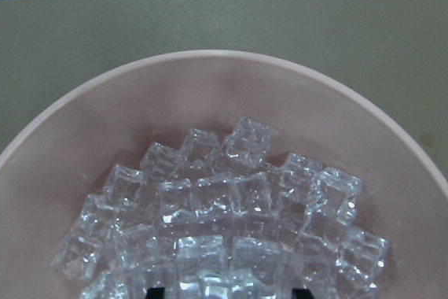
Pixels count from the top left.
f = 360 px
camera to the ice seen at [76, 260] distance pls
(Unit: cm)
18.9 cm.

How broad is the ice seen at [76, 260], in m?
0.022 m.

